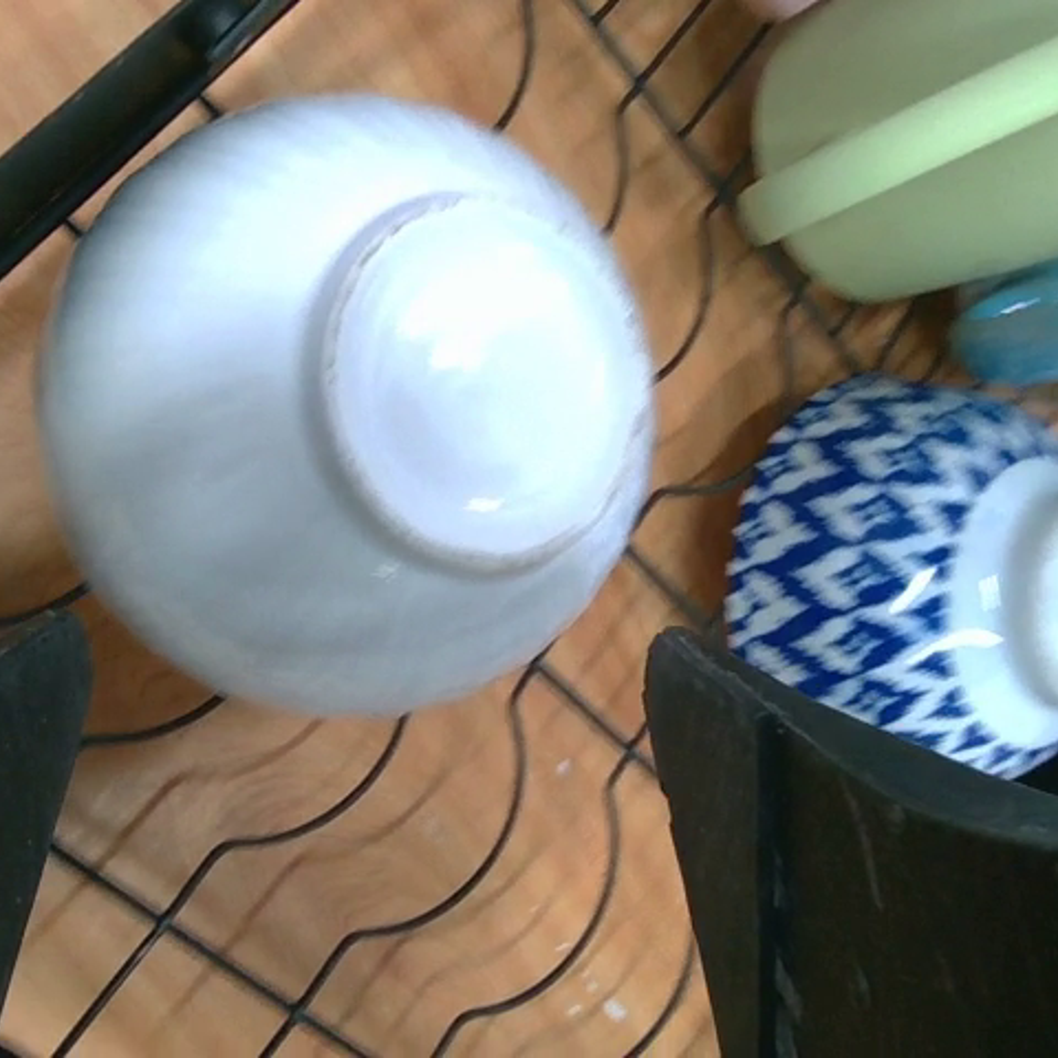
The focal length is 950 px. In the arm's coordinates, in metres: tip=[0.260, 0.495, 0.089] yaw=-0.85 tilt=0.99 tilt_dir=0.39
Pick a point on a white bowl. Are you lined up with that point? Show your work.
White bowl: at (349, 358)
Going straight down, the gripper lands at: (362, 637)
Offset right in the image ≈ -0.010 m
Offset up in the image ≈ 0.038 m
Image right, in the arm's axes = (cos(yaw), sin(yaw)) = (cos(-0.85), sin(-0.85)) = (0.660, -0.751)
Image up, in the arm's axes = (-sin(yaw), cos(yaw)) = (0.751, 0.660)
Move = offset right · image right + offset up · image up = -0.010 · (0.660, -0.751) + 0.038 · (0.751, 0.660) = (0.022, 0.033) m
Target = tip + move = (0.260, 0.495) + (0.022, 0.033) = (0.282, 0.528) m
Distance to move = √(0.022² + 0.033²) = 0.040 m
Lined up (within 0.02 m)? 0.040 ≥ 0.02, so no
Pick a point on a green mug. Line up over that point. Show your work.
Green mug: at (990, 131)
Going straight down, the gripper lands at: (362, 637)
Offset right in the image ≈ 0.118 m
Offset up in the image ≈ 0.092 m
Image right, in the arm's axes = (cos(yaw), sin(yaw)) = (cos(-0.85), sin(-0.85)) = (0.660, -0.751)
Image up, in the arm's axes = (-sin(yaw), cos(yaw)) = (0.751, 0.660)
Move = offset right · image right + offset up · image up = 0.118 · (0.660, -0.751) + 0.092 · (0.751, 0.660) = (0.147, -0.028) m
Target = tip + move = (0.260, 0.495) + (0.147, -0.028) = (0.407, 0.467) m
Distance to move = √(0.147² + (-0.028)²) = 0.150 m
Lined up before moving (within 0.02 m)? 0.150 ≥ 0.02, so no
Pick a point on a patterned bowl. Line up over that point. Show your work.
Patterned bowl: at (944, 571)
Going straight down, the gripper lands at: (362, 637)
Offset right in the image ≈ 0.142 m
Offset up in the image ≈ 0.007 m
Image right, in the arm's axes = (cos(yaw), sin(yaw)) = (cos(-0.85), sin(-0.85)) = (0.660, -0.751)
Image up, in the arm's axes = (-sin(yaw), cos(yaw)) = (0.751, 0.660)
Move = offset right · image right + offset up · image up = 0.142 · (0.660, -0.751) + 0.007 · (0.751, 0.660) = (0.099, -0.102) m
Target = tip + move = (0.260, 0.495) + (0.099, -0.102) = (0.359, 0.393) m
Distance to move = √(0.099² + (-0.102)²) = 0.142 m
Lined up before moving (within 0.02 m)? 0.142 ≥ 0.02, so no
